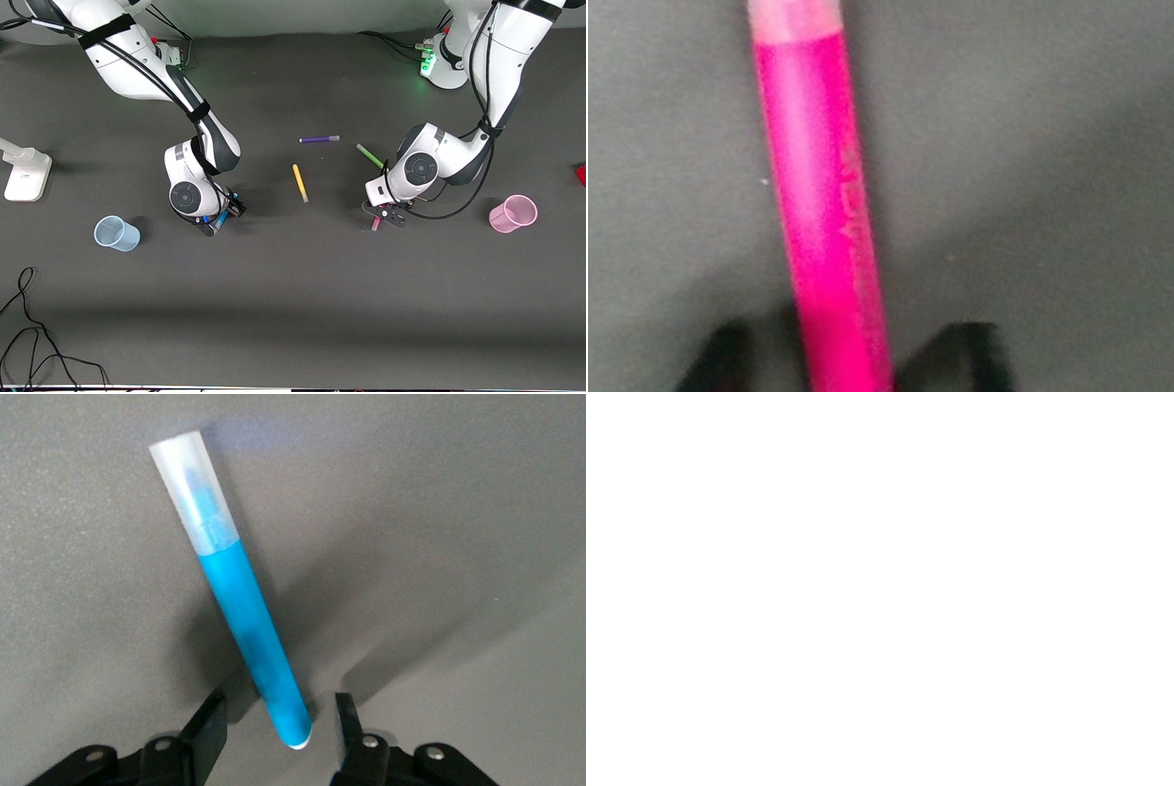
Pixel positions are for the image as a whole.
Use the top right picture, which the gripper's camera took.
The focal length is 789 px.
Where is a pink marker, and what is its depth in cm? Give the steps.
Position in the image: (810, 147)
Edges: (773, 174), (863, 161)
Apparent span = √((863 − 773)² + (174 − 161)²) = 91 px
Real span ≈ 1.7 cm
Depth = focal length × real span ÷ apparent span = 789 × 1.7 ÷ 91 = 14.7 cm
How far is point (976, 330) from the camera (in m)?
0.153
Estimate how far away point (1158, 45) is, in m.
0.151
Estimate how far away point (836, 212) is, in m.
0.143
